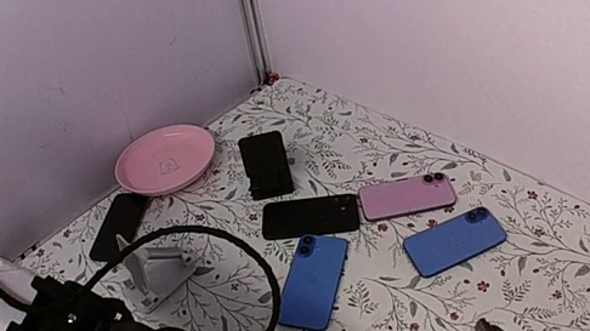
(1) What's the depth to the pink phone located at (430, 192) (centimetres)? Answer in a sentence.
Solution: The camera is separated from the pink phone located at (430, 192) by 61.7 cm.
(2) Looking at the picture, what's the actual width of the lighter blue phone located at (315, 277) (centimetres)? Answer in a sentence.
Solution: Side to side, the width of the lighter blue phone located at (315, 277) is about 7.0 cm.
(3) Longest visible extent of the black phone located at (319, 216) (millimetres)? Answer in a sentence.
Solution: Tip to tip, the black phone located at (319, 216) measures about 144 mm.
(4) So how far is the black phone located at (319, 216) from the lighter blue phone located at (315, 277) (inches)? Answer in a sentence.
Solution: A string stretched from the black phone located at (319, 216) to the lighter blue phone located at (315, 277) would measure 4.2 in.
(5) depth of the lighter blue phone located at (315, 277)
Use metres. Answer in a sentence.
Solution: The lighter blue phone located at (315, 277) lies at roughly 0.540 m from the camera.
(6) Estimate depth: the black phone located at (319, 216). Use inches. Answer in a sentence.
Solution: The distance between the lens and the black phone located at (319, 216) is 24.3 in.
